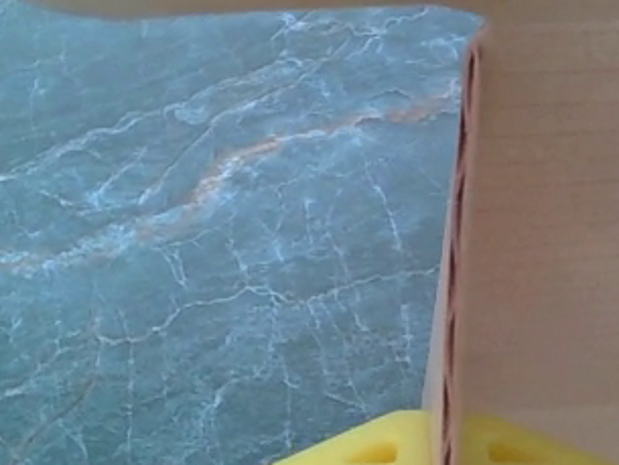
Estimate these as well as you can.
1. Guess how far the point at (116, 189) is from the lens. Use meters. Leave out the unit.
0.23
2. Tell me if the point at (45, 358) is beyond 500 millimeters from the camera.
no
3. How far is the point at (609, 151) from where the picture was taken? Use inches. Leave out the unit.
3
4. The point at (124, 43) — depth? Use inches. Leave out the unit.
10
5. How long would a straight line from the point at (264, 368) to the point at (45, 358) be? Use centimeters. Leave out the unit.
5
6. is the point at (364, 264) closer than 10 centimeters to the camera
no
